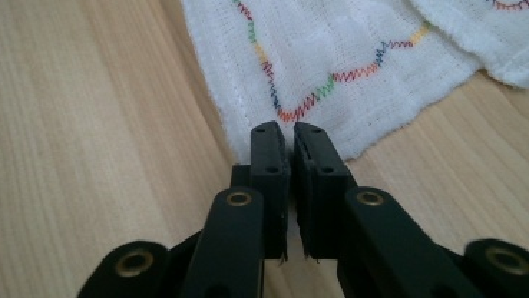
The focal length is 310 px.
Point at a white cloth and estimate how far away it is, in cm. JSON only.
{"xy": [323, 55], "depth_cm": 11.3}
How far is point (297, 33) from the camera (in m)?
0.117
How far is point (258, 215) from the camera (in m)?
0.061
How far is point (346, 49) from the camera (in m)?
0.115
